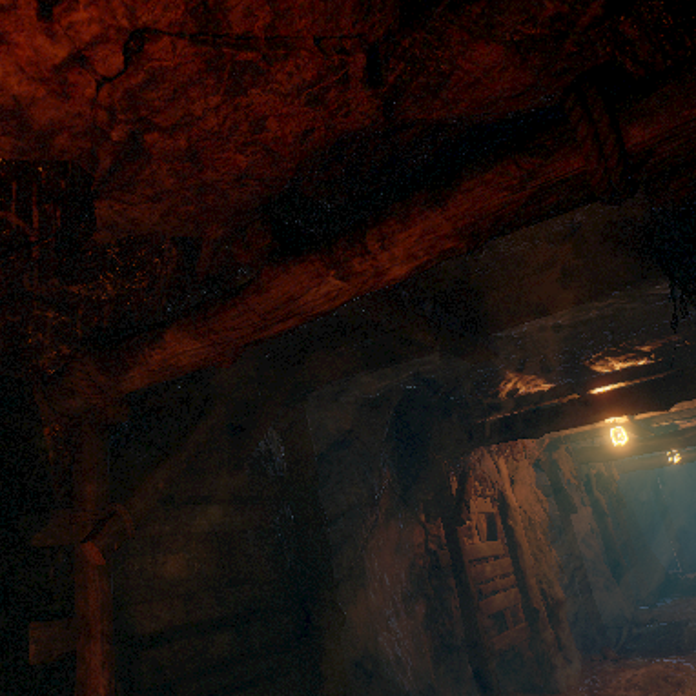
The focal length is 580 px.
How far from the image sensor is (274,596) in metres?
5.48

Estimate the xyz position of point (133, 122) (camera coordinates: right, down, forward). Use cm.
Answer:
(-103, -108, 264)

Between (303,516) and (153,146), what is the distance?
4.19 meters

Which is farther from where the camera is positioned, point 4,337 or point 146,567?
point 146,567

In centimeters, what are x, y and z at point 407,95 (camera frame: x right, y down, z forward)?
(25, -113, 263)

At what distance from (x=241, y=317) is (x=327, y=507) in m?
4.71

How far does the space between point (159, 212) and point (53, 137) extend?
29.6 inches

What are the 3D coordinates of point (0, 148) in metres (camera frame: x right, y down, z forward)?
(-1.70, -0.98, 2.61)

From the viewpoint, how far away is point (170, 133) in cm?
274

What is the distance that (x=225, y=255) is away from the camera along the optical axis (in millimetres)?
3813

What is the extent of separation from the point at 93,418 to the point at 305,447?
105 inches

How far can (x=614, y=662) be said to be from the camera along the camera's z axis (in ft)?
37.9

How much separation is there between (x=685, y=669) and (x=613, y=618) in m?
6.32

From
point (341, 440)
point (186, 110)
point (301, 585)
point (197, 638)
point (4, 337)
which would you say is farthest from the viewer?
point (341, 440)

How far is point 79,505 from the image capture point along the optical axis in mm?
3939

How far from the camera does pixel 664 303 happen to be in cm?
664

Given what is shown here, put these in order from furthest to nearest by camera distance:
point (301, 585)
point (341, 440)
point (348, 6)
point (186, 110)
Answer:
point (341, 440), point (301, 585), point (186, 110), point (348, 6)

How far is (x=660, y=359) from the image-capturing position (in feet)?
27.7

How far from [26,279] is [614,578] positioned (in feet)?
56.8

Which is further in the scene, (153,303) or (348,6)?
(153,303)

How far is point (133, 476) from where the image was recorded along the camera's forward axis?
4.52 m

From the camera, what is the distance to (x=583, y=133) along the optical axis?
216 centimetres

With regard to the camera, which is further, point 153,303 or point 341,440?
point 341,440
